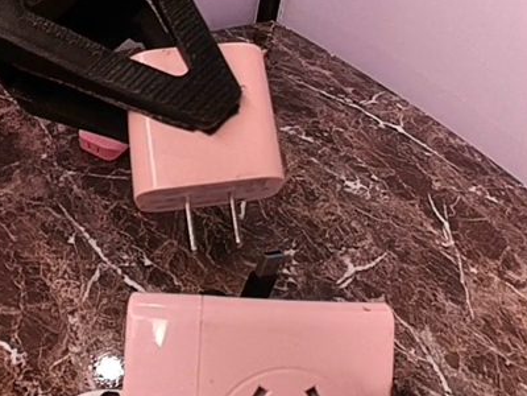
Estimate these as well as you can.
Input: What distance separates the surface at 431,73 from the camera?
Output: 65.6 centimeters
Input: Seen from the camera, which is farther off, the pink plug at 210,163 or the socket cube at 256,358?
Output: the pink plug
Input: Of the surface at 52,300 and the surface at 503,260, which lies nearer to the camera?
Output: the surface at 52,300
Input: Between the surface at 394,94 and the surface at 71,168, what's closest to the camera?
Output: the surface at 71,168
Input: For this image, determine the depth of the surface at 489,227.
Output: 48.3 centimeters
